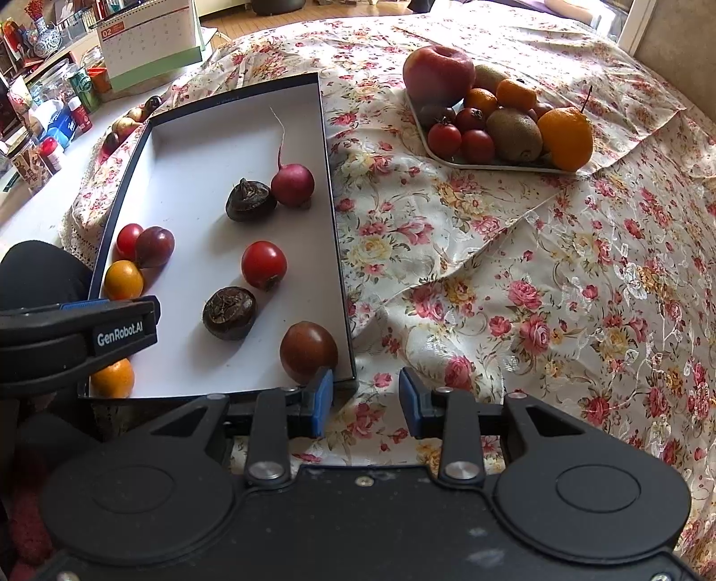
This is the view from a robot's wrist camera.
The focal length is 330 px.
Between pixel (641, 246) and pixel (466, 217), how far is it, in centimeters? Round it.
About 19 cm.
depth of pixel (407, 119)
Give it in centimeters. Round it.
Around 30 cm.
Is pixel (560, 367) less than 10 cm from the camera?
no
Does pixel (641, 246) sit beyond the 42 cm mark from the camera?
no
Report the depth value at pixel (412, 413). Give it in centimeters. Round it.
About 10 cm from the camera.
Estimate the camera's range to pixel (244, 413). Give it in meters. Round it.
0.09 m, roughly.
